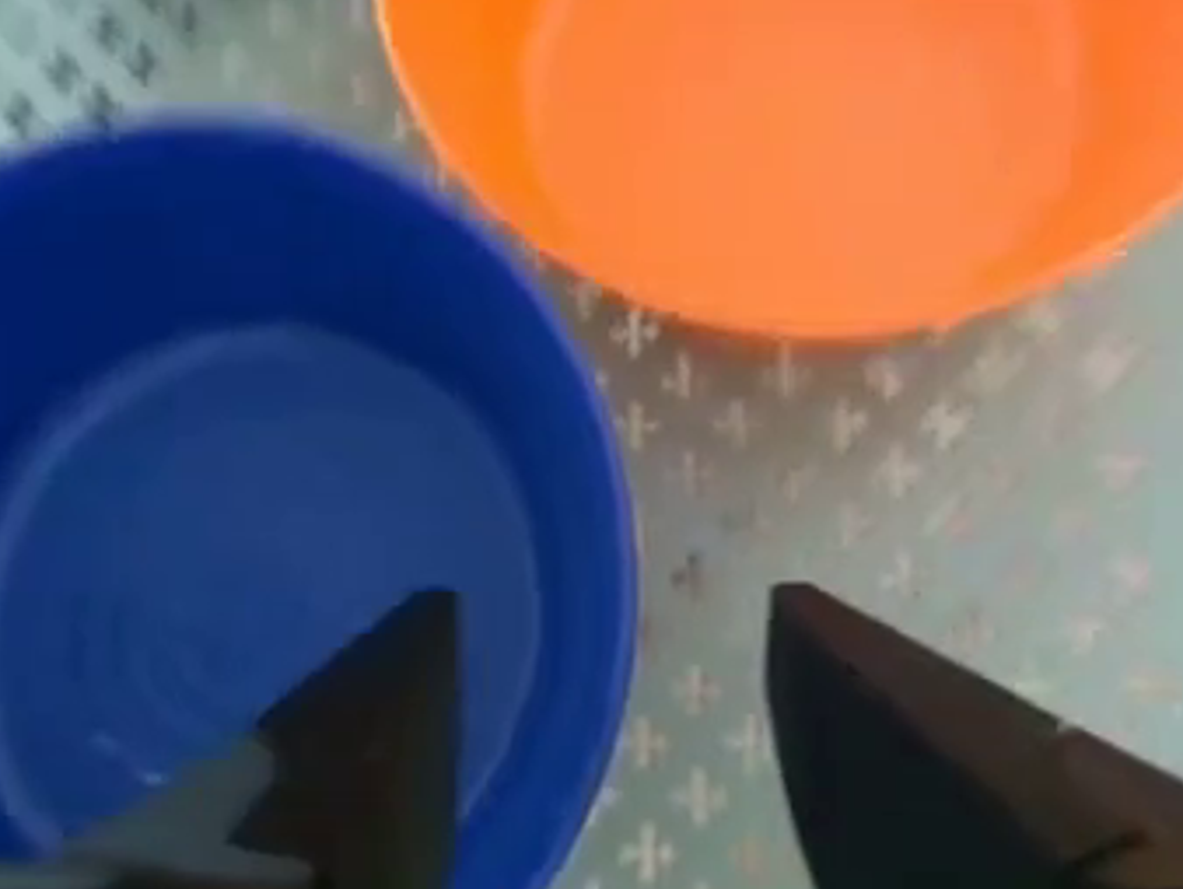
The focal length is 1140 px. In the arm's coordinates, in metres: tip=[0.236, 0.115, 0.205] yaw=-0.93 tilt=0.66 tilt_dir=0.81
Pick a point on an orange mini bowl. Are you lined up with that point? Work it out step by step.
Orange mini bowl: at (834, 54)
Spot straight below the gripper: (648, 708)
Error right in the image ≈ 0.035 m
Error up in the image ≈ 0.106 m
Image right, in the arm's axes = (cos(yaw), sin(yaw)) = (cos(-0.93), sin(-0.93)) = (0.598, -0.802)
Image up, in the arm's axes = (-sin(yaw), cos(yaw)) = (0.802, 0.598)
Move = error right × image right + error up × image up = 0.035 × (0.598, -0.802) + 0.106 × (0.802, 0.598) = (0.106, 0.035) m
New position = tip + move = (0.236, 0.115) + (0.106, 0.035) = (0.342, 0.150) m
Length of the move = √(0.106² + 0.035²) = 0.112 m
Lined up (within 0.02 m)? 0.112 ≥ 0.02, so no
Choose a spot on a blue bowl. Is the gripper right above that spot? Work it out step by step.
Blue bowl: at (180, 404)
Spot straight below the gripper: (648, 708)
Error right in the image ≈ -0.070 m
Error up in the image ≈ 0.046 m
Image right, in the arm's axes = (cos(yaw), sin(yaw)) = (cos(-0.93), sin(-0.93)) = (0.598, -0.802)
Image up, in the arm's axes = (-sin(yaw), cos(yaw)) = (0.802, 0.598)
Move = error right × image right + error up × image up = -0.070 × (0.598, -0.802) + 0.046 × (0.802, 0.598) = (-0.005, 0.084) m
New position = tip + move = (0.236, 0.115) + (-0.005, 0.084) = (0.231, 0.199) m
Length of the move = √((-0.005)² + 0.084²) = 0.084 m
Lined up (within 0.02 m)? 0.084 ≥ 0.02, so no
